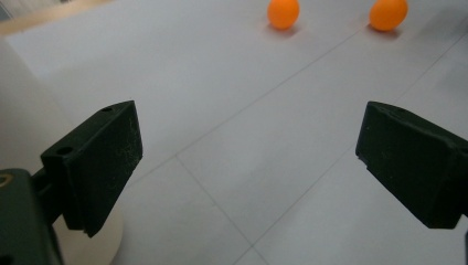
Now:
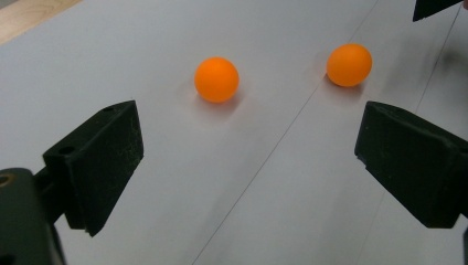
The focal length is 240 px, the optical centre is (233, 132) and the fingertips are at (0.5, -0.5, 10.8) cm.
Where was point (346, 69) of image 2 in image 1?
[383, 13]
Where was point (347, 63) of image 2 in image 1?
[385, 9]
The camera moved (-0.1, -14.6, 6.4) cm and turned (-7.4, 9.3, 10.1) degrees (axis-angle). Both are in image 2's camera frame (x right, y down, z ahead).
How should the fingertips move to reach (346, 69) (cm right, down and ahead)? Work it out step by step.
Match in image 1: (383, 13)
Lens distortion: small
With the camera's turn undone = (383, 13) rotated by (7.4, -9.3, -10.1) degrees = (318, -39)
Disparity in y = -39 - 69 = -108 px
Pixels from centre = -39 - 132 = -171 px
Depth = (focal length × move down - pixels from centre × move ahead) / disparity = (240 × (-14.6) - (-171) × 6.4) / (-108) = (-3504 - (-1094.4)) / (-108) = -2409.6 / (-108) = 22.3 cm
Right of the camera = (x - centre x) × depth / focal length = (346 - 233) × 22.3 / 240 = 10.5 cm
Down from the camera = (y - centre y) × depth / focal length = (69 - 132) × 22.3 / 240 = -5.9 cm
From the fingertips = (right, down, depth) - fingertips = (10.5, -5.9, 22.3) - (0.5, -0.5, 10.8) = (10.0, -5.4, 11.5) cm
Between the fingers? no
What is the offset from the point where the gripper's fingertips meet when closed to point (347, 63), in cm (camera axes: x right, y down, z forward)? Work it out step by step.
Match in image 1: (385, 9)
Lens distortion: small
With the camera's turn undone = (385, 9) rotated by (7.4, -9.3, -10.1) degrees = (319, -43)
Disparity in y = -43 - 63 = -106 px
Pixels from centre = -43 - 132 = -175 px
Depth = (focal length × move down - pixels from centre × move ahead) / disparity = (240 × (-14.6) - (-175) × 6.4) / (-106) = (-3504 - (-1120)) / (-106) = -2384 / (-106) = 22.5 cm
Right of the camera = (x - centre x) × depth / focal length = (347 - 233) × 22.5 / 240 = 10.7 cm
Down from the camera = (y - centre y) × depth / focal length = (63 - 132) × 22.5 / 240 = -6.5 cm
From the fingertips = (right, down, depth) - fingertips = (10.7, -6.5, 22.5) - (0.5, -0.5, 10.8) = (10.2, -6.0, 11.7) cm
Between the fingers? no
